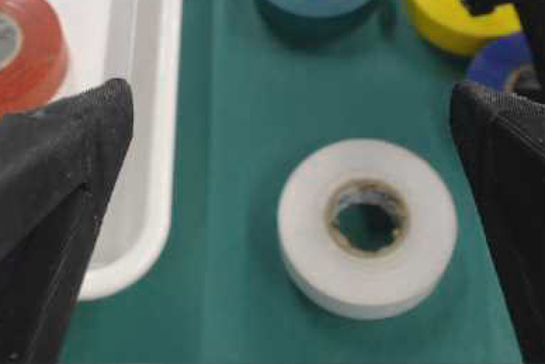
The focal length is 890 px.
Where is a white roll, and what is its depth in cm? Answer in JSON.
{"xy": [353, 281], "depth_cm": 36.8}
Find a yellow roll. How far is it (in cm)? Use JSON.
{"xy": [440, 17], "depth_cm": 44.6}
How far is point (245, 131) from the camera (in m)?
0.431
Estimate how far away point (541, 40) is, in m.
0.373
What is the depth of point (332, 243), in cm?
37.7
